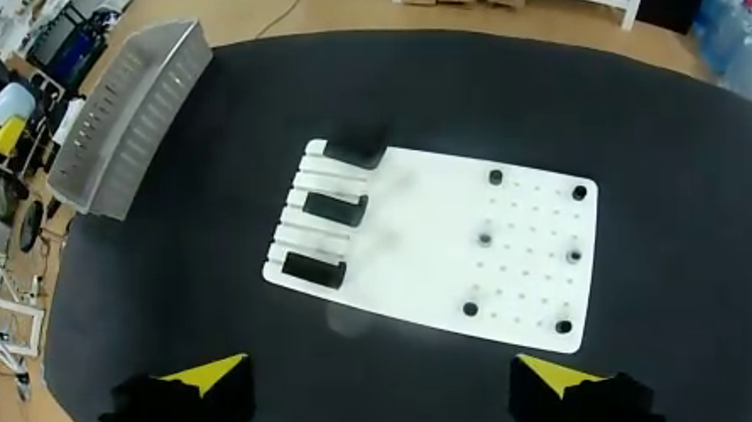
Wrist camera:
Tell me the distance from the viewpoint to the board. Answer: Depth: 31 centimetres.
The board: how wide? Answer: I'd say 16 centimetres.
